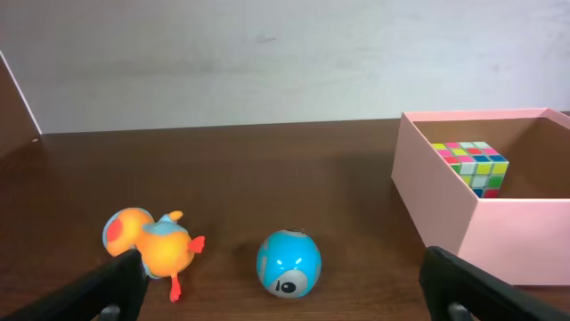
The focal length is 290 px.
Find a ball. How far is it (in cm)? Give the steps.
Location: (288, 254)
Endpoints: (289, 230), (289, 297)
Size in the image = 297 - 230 = 67 px
Actual size ≈ 5.6 cm
Distance = focal length × actual size / size in the image = 290 × 5.6 / 67 = 24.2 cm
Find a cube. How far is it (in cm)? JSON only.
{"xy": [472, 157], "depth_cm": 35.6}
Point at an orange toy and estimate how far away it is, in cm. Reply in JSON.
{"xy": [161, 240], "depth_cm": 27.3}
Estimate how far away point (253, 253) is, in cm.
31.7
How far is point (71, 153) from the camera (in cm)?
54.6
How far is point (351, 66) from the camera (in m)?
0.56
